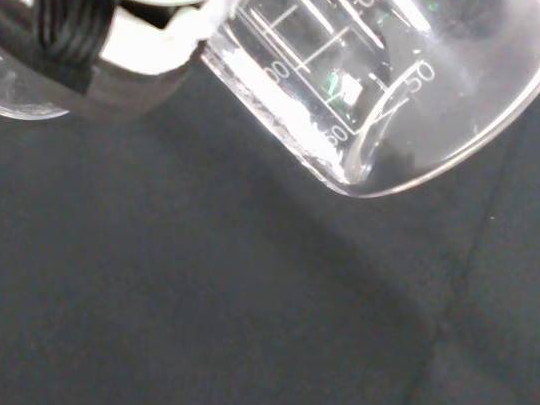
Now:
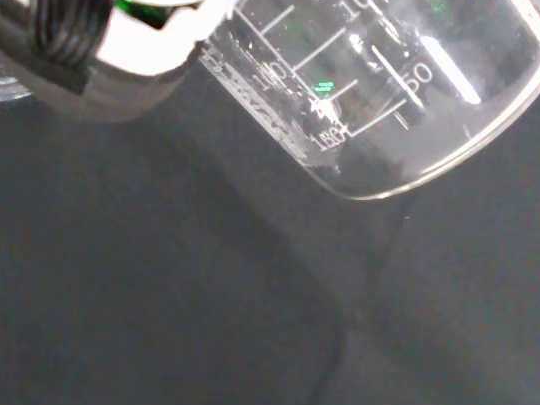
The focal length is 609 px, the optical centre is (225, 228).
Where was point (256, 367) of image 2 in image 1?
[330, 385]
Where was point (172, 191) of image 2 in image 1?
[221, 198]
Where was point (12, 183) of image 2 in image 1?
[54, 197]
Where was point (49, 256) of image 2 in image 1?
[95, 270]
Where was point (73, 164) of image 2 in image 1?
[115, 175]
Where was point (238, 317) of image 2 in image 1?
[305, 330]
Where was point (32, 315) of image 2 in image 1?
[80, 332]
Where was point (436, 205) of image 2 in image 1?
[524, 201]
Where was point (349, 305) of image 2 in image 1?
[433, 314]
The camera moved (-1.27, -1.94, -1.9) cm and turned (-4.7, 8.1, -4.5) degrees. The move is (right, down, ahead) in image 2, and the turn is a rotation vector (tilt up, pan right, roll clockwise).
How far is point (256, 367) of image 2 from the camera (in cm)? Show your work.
In image 1: (330, 385)
Lens distortion: small
Without the rotation = (330, 385) rotated by (4.7, -8.1, 4.5) degrees = (232, 335)
Parallax in y = 335 − 367 = -32 px
Pixels from centre = 335 − 228 = 107 px
Depth = (focal length × move down − pixels from centre × move ahead) / parallax = (609 × (-1.94) − 107 × (-1.9)) / (-32) = (-1181.46 − (-203.3)) / (-32) = -978.16 / (-32) = 30.6 cm
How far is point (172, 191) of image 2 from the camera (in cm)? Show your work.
In image 1: (221, 198)
Lens distortion: small
Without the rotation = (221, 198) rotated by (4.7, -8.1, 4.5) degrees = (138, 143)
Parallax in y = 143 − 191 = -48 px
Pixels from centre = 143 − 228 = -85 px
Depth = (focal length × move down − pixels from centre × move ahead) / parallax = (609 × (-1.94) − (-85) × (-1.9)) / (-48) = (-1181.46 − 161.5) / (-48) = -1342.96 / (-48) = 28.0 cm
